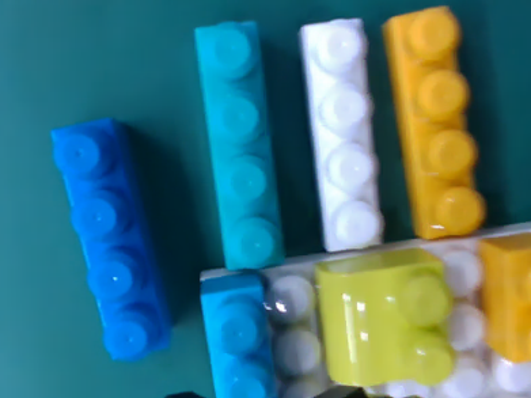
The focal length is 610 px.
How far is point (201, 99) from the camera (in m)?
0.35
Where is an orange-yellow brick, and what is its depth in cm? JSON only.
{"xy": [423, 33], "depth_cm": 32.0}
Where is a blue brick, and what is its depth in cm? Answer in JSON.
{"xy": [91, 144], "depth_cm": 29.3}
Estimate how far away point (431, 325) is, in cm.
30.7
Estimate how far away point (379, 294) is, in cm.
31.2
